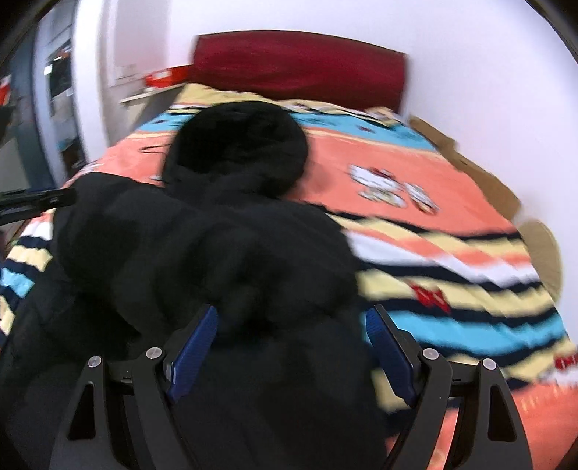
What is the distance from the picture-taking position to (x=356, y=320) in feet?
0.770

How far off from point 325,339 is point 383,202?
39.4cm

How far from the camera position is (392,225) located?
1.333 ft

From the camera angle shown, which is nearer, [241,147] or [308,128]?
[241,147]

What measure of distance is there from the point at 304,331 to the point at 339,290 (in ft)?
0.203

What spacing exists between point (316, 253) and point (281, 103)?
1.254 metres

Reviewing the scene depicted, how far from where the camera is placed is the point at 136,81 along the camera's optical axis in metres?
0.986

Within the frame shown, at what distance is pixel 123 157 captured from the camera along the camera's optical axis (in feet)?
1.989

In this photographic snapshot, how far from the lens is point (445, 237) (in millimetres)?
395

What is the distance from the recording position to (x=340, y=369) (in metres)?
0.181

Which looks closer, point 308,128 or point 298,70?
point 308,128

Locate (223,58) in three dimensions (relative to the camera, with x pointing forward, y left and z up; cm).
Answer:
(111.8, 43.3, 116.8)

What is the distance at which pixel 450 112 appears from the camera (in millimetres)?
777

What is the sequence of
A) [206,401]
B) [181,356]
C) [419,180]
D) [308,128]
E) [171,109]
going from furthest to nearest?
[171,109], [308,128], [419,180], [206,401], [181,356]

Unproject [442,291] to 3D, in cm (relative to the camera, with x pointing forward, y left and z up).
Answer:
(29.8, -24.7, -8.8)

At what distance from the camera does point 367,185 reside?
566 mm

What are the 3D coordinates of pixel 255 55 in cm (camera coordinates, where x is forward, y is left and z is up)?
(111.2, 21.5, 115.4)

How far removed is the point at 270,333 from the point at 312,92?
1475 millimetres

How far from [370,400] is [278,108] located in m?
0.533

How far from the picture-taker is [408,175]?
0.648m

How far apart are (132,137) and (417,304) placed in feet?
3.924

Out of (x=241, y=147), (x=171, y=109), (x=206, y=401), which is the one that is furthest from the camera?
(x=171, y=109)

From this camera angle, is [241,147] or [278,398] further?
[241,147]
